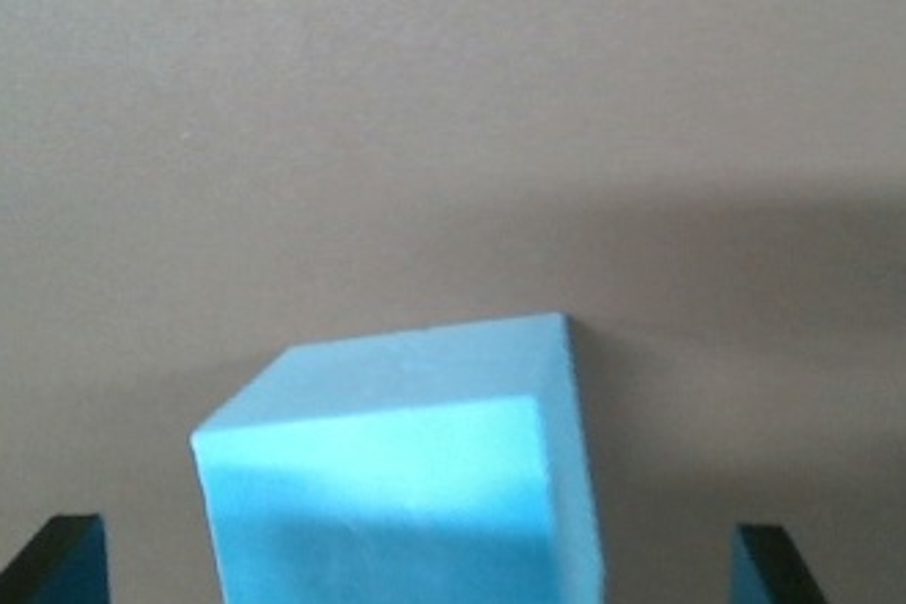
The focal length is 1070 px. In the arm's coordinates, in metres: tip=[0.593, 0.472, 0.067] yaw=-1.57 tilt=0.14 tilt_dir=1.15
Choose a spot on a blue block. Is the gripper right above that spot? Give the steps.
Blue block: pixel (396, 481)
Going straight down, the gripper lands at: (428, 544)
Gap right in the image ~ -0.003 m
Gap up in the image ~ 0.013 m
Image right, in the arm's axes = (cos(yaw), sin(yaw)) = (cos(-1.57), sin(-1.57)) = (0.001, -1.000)
Image up, in the arm's axes = (-sin(yaw), cos(yaw)) = (1.000, 0.001)
Move = gap right * image right + gap up * image up = -0.003 * (0.001, -1.000) + 0.013 * (1.000, 0.001) = (0.013, 0.003) m
New position = tip + move = (0.593, 0.472) + (0.013, 0.003) = (0.606, 0.475) m
Distance to move = sqrt(0.013**2 + 0.003**2) = 0.013 m
Lined up (within 0.02 m)? 0.013 < 0.02, so yes
